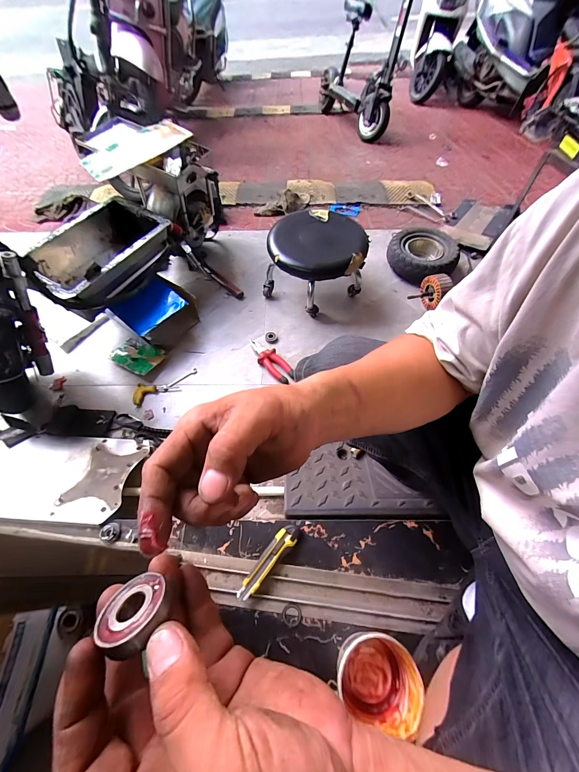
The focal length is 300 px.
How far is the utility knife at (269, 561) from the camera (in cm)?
59.2
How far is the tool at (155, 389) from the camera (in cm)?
90.5
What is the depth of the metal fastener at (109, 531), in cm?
63.1
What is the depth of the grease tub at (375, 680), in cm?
47.3
